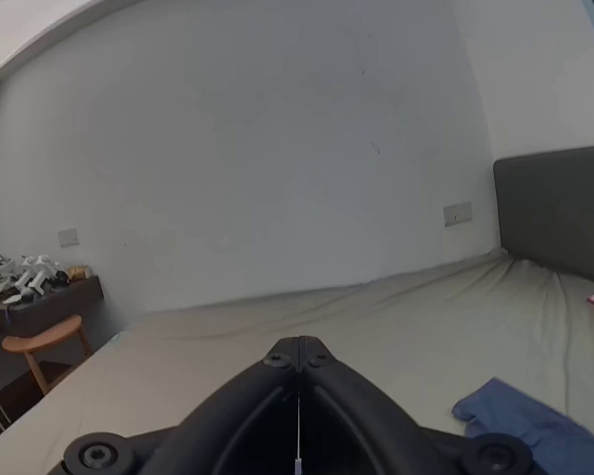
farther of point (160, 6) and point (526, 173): point (160, 6)
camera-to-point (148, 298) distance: 1.40 m
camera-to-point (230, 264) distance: 1.36 m
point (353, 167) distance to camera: 1.28 m
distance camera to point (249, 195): 1.31 m
